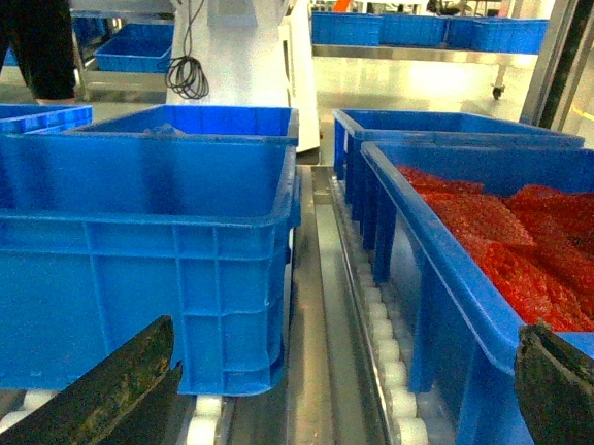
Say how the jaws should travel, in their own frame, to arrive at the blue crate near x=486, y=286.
right by 8.5 centimeters, then down by 6.4 centimeters, then forward by 10.2 centimeters
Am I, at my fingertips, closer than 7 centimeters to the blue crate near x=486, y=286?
nope
